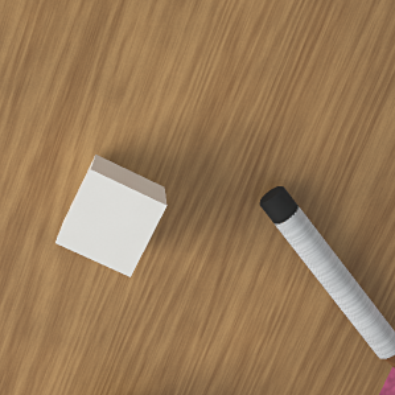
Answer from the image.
> Which is more close to camera, the block at (113, 215) or the point at (176, 330)?
block at (113, 215)
> Work out how far the marker at (335, 279) is from the camera's viewpoint. (Unit: inches)
13.3
> What is the distance between the marker at (335, 279) and the block at (113, 215), measured point to point in inches?
4.2
